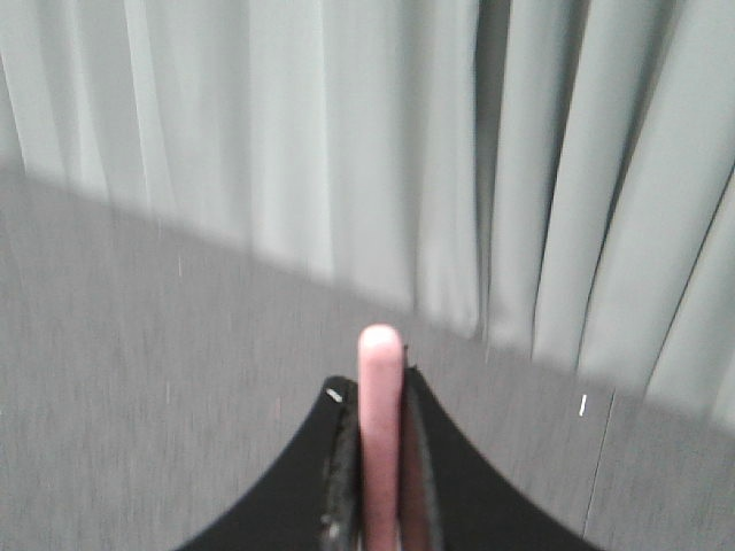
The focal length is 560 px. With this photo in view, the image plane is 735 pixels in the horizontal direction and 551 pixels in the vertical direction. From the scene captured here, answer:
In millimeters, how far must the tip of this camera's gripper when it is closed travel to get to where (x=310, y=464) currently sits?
38

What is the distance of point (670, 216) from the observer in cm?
51.2

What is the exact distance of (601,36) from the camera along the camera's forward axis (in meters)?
0.48

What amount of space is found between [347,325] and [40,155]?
0.64 meters

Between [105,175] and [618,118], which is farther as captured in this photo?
[105,175]

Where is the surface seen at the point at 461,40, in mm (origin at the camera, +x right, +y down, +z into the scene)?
(91, -207, 531)

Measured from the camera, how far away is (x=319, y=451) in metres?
0.08

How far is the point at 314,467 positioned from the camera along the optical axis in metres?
0.08

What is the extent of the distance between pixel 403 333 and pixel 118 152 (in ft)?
1.68

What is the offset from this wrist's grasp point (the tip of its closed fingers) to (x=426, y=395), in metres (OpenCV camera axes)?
(0.008, -0.008, -0.016)

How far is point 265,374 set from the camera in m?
0.56

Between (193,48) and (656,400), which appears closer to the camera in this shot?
(656,400)

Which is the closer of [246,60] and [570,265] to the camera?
[570,265]

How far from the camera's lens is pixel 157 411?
512 millimetres

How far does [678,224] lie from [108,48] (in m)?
0.72

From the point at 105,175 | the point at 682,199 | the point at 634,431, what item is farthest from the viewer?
the point at 105,175

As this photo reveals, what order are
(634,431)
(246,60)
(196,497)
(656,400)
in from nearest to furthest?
(196,497) → (634,431) → (656,400) → (246,60)

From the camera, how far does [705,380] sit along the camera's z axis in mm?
563

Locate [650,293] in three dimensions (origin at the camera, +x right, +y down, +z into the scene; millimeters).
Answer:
(276, 30, 548)

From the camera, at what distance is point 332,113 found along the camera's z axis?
24.94 inches

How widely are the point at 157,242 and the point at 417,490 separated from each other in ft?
2.50

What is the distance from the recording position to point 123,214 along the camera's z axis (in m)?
0.84

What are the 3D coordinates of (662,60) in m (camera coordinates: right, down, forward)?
(0.250, -0.170, 0.479)

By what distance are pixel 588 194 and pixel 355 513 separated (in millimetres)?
507

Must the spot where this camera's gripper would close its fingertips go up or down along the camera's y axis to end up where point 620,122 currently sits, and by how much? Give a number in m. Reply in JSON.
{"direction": "up", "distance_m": 0.156}

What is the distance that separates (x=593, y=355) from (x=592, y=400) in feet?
0.18

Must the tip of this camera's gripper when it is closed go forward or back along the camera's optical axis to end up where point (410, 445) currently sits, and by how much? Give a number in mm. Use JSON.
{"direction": "back", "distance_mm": 30}
